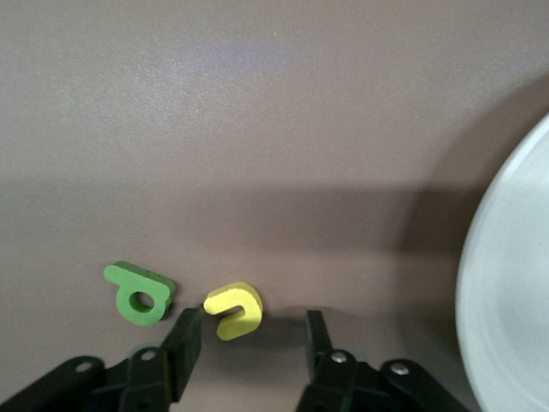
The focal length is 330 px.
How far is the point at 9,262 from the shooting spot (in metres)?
0.16

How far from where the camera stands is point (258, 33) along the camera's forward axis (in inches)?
5.57

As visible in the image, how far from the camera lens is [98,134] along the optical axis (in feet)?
0.49

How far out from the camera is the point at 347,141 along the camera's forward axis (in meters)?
0.15

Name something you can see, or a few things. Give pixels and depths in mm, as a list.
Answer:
- beige plate [515, 292]: 146 mm

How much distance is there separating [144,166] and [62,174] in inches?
1.58

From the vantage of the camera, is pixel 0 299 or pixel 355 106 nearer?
pixel 355 106

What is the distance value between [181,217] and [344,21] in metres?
0.11

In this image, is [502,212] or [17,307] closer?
[502,212]

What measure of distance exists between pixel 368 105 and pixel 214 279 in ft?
0.35

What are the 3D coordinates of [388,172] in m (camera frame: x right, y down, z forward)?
(0.050, -0.015, 0.147)

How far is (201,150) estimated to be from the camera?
0.492 feet

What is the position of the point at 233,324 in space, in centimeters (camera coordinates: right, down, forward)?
(-2.0, 5.5, 15.5)

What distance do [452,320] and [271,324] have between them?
3.38 inches

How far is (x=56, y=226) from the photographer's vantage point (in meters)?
0.16

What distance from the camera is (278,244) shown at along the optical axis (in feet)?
0.51

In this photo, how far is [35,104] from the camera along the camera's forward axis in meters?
0.15
